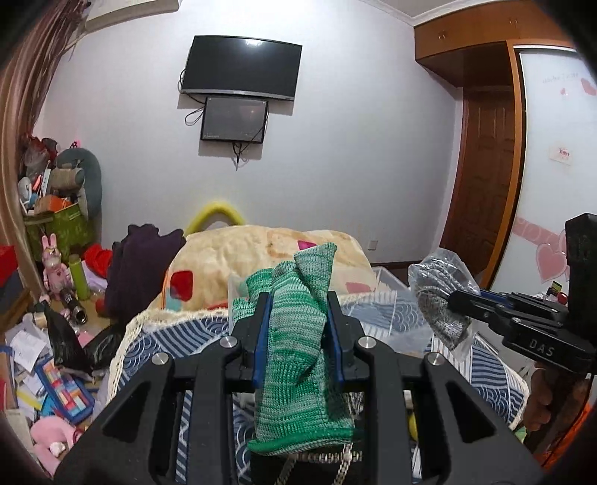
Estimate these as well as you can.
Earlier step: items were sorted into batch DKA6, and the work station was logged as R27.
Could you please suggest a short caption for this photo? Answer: Gripper holding green knitted item in cluttered bedroom
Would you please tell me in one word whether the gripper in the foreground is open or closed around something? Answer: Closed
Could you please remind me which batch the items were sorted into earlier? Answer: Batch DKA6
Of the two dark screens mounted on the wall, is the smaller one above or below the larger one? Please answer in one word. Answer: Below
Please report the distance between the lens and the bagged grey glove at column 440, row 295. Answer in m. Answer: 0.16 m
